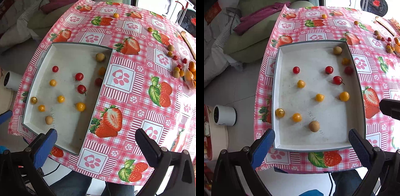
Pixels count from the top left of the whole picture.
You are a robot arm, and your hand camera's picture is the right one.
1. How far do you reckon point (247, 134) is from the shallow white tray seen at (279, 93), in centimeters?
91.7 centimeters
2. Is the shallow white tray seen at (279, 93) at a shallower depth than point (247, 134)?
Yep
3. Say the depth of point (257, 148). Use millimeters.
70 millimeters
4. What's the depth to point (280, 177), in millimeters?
678 millimeters
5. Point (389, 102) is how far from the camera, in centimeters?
6.6 centimeters
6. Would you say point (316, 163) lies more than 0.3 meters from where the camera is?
Nope
